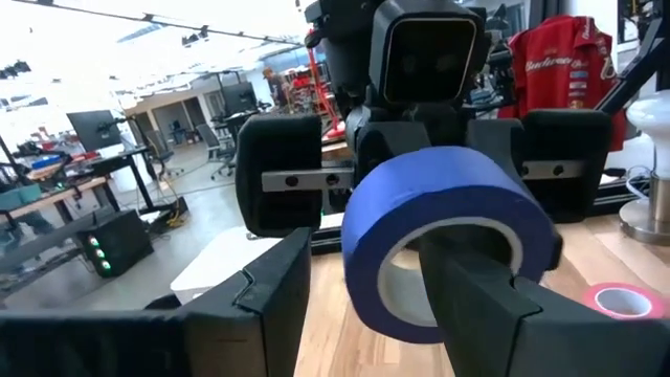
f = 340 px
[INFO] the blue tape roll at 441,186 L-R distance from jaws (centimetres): right: 1.6
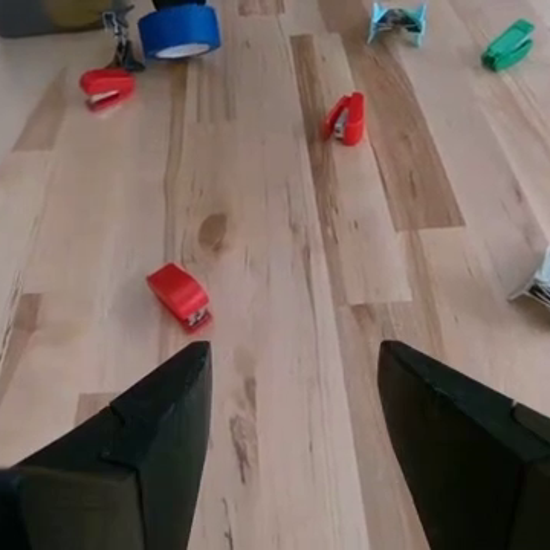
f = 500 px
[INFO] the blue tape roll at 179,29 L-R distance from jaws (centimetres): left: 6.9
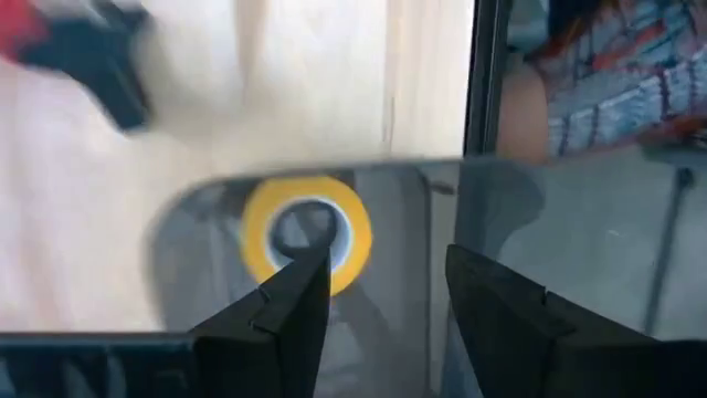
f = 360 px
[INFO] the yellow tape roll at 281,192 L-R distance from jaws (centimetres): left: 4.9
